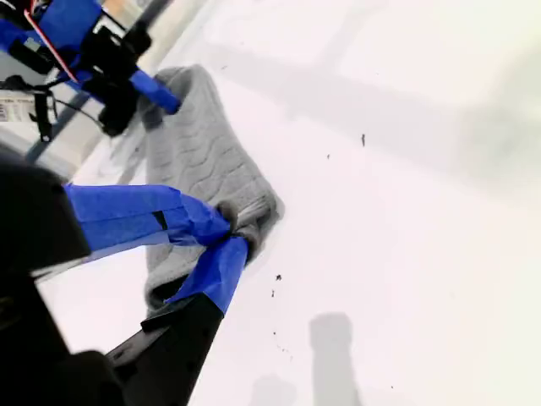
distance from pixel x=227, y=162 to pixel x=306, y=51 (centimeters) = 10
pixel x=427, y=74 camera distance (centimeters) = 19
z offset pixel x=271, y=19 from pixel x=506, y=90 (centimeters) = 20
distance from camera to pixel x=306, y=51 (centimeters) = 29
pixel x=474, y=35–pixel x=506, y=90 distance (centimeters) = 4
